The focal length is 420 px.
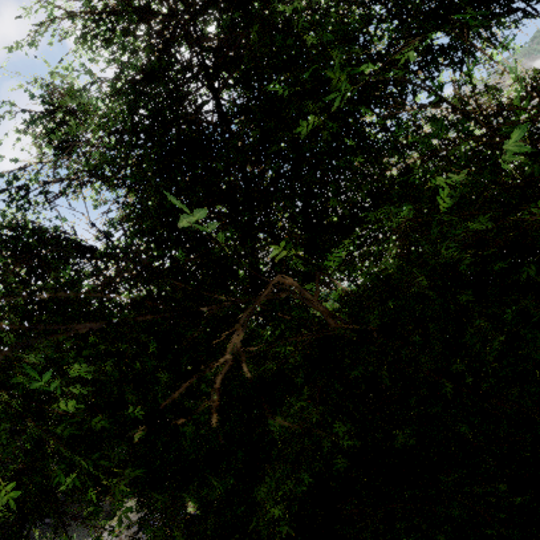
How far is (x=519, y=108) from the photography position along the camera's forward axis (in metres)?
1.87

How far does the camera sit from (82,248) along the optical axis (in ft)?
20.7

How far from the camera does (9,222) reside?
199 inches

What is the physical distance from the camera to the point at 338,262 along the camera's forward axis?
2.74m

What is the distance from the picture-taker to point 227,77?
3.96m

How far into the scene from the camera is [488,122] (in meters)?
2.31

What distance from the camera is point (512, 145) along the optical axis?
5.05 ft

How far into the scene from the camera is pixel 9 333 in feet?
7.38

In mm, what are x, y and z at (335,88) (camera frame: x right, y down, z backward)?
(331, -926, -2372)

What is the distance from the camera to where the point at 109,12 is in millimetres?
3187
